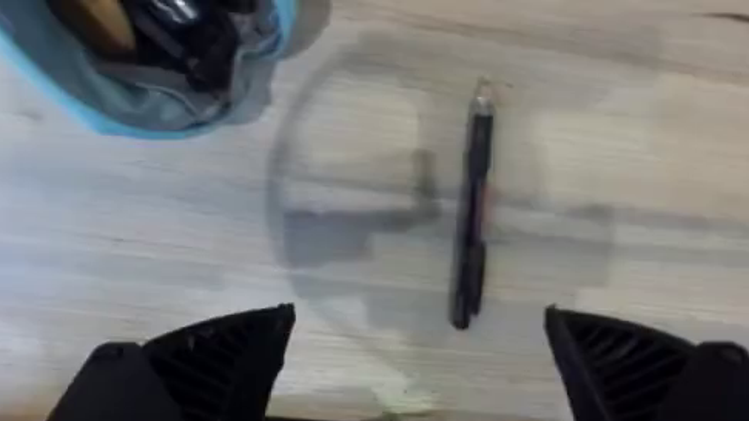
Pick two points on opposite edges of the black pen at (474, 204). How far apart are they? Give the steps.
Real span ≈ 14.4 cm
Endpoints: (463, 329), (486, 82)
Apparent span = √((486 - 463)² + (329 - 82)²) = 248 px
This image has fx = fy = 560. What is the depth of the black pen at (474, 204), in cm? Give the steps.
Depth = focal length × real span / apparent span = 560 × 14.4 / 248 = 32.5 cm
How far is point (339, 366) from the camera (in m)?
0.36
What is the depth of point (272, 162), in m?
0.31
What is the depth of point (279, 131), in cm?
30.8
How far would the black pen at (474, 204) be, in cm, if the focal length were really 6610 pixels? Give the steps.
Depth = focal length × real span / apparent span = 6610 × 14.4 / 248 = 383.8 cm
